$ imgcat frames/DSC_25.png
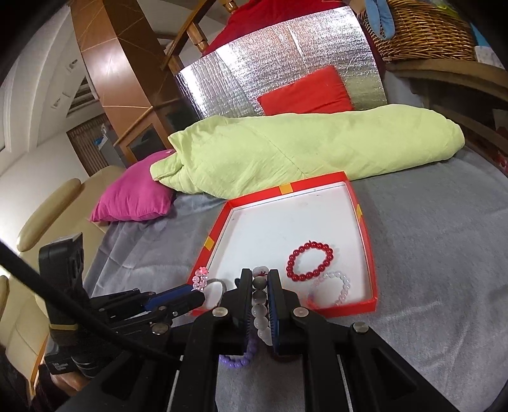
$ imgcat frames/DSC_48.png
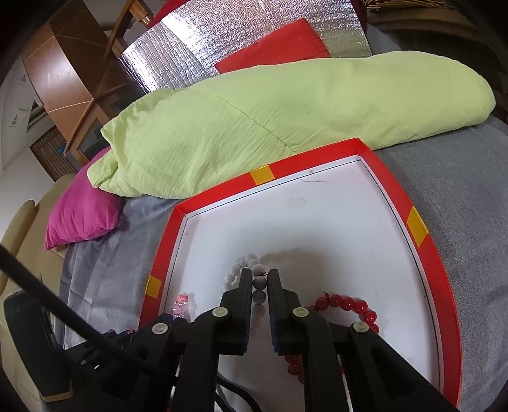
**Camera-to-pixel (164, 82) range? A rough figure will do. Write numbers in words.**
Sixty-four centimetres.

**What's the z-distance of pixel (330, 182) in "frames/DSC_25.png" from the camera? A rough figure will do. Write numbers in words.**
Thirty-six centimetres.

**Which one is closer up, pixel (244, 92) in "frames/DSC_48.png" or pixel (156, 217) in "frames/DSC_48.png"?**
Pixel (244, 92) in "frames/DSC_48.png".

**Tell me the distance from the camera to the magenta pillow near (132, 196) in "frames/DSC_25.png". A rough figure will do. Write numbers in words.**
Sixty centimetres.

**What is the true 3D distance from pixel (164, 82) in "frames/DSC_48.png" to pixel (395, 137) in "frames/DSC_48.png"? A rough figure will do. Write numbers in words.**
Ninety-two centimetres.

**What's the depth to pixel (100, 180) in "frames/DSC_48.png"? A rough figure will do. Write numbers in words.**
Thirty-four centimetres.

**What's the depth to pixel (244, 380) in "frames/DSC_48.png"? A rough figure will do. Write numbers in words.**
Eleven centimetres.

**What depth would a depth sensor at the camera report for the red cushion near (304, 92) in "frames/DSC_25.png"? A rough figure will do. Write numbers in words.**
Seventy-one centimetres.

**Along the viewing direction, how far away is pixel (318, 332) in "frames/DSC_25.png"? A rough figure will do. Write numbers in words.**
Seven centimetres.

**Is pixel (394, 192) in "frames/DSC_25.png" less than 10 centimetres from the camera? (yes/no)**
No.

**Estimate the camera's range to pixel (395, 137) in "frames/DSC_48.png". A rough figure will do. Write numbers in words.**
Eighteen centimetres.

